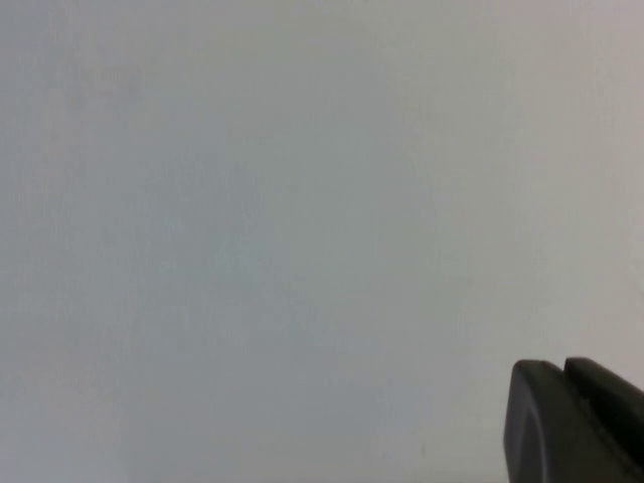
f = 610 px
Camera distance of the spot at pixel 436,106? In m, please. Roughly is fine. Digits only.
0.57
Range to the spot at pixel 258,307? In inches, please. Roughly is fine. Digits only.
23
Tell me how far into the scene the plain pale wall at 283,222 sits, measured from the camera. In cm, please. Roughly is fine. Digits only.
58
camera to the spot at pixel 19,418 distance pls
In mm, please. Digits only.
598
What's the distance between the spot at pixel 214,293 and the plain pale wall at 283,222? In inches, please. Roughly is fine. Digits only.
4
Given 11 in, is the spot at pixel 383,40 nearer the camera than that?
no
